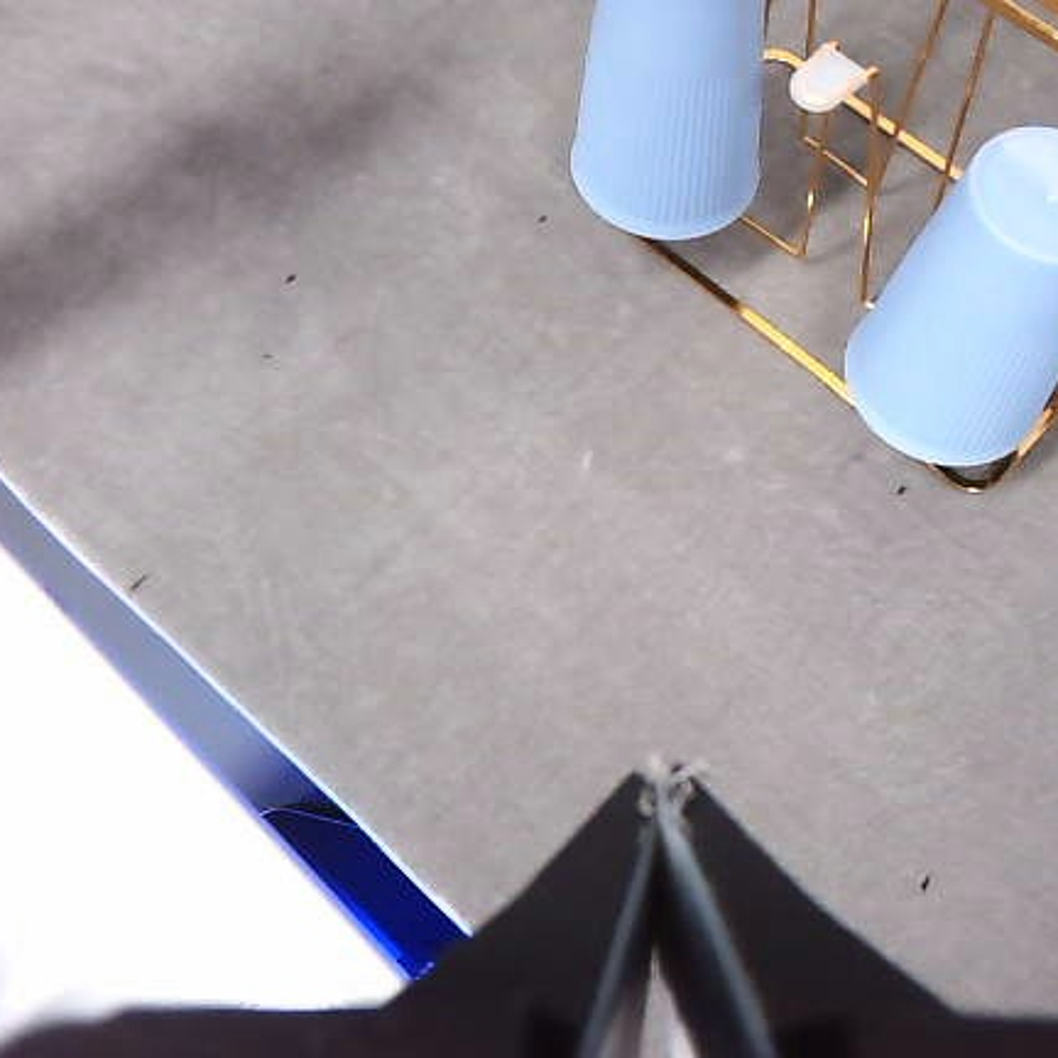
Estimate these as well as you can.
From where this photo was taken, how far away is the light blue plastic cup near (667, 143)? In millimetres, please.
roughly 418 mm
